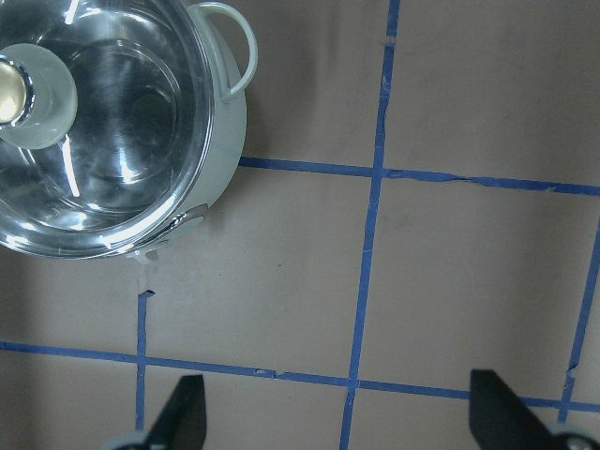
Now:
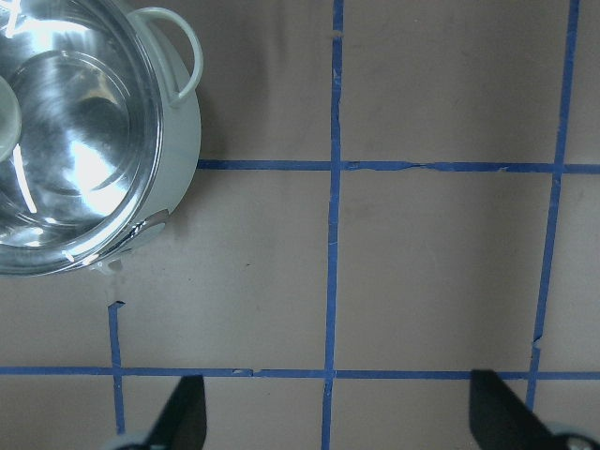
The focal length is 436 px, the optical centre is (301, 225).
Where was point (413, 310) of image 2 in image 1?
[445, 327]
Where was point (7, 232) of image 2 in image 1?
[53, 213]
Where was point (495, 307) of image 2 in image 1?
[531, 330]
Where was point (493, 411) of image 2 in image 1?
on the gripper
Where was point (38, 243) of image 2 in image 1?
[81, 227]
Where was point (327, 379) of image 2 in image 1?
[350, 388]
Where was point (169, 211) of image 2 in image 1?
[208, 205]
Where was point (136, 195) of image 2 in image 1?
[180, 187]
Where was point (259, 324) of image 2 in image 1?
[286, 326]
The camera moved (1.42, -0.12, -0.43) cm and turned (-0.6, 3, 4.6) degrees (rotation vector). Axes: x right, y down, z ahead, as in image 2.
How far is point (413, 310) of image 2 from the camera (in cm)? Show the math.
Match in image 1: (445, 327)
Lens distortion: small
Without the rotation = (445, 327) rotated by (0.6, -3, -4.6) degrees = (427, 310)
Disparity in x = 427 − 413 = 14 px
Pixels from centre = 427 − 301 = 126 px
Depth = (focal length × move right − pixels from centre × move ahead) ÷ disparity = (436 × 1.42 − 126 × (-0.43)) ÷ 14 = (619.12 − (-54.18)) ÷ 14 = 673.3 ÷ 14 = 48.1 cm
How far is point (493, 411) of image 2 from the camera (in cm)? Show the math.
Match in image 1: it moves with the camera, so can't triangulate
Depth ≈ 12.6 cm
